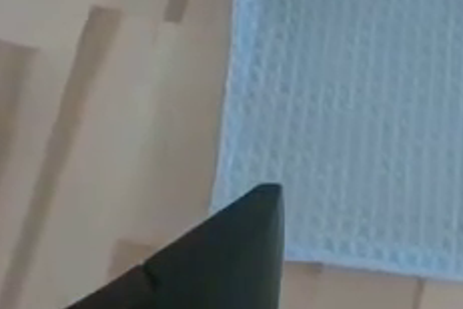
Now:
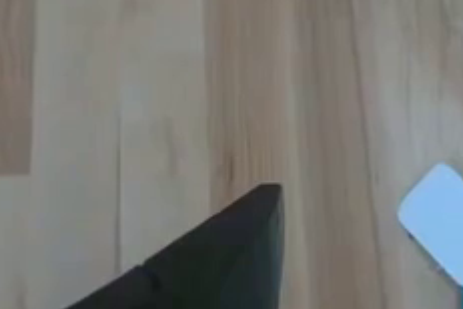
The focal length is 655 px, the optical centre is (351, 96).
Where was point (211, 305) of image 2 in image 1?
on the gripper
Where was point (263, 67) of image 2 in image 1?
out of view
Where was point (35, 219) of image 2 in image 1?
[353, 169]
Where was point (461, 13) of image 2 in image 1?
out of view
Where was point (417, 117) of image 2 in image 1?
out of view
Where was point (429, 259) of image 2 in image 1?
out of view
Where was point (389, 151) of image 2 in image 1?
out of view
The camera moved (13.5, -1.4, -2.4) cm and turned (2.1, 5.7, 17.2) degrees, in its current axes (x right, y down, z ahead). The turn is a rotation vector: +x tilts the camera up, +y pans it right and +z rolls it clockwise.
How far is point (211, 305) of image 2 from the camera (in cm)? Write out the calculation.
Same point in image 1: it moves with the camera, so can't triangulate
Depth ~ 6.9 cm
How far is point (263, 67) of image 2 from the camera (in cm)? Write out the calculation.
Same point in image 1: out of view, so can't triangulate
Depth ~ 32.9 cm
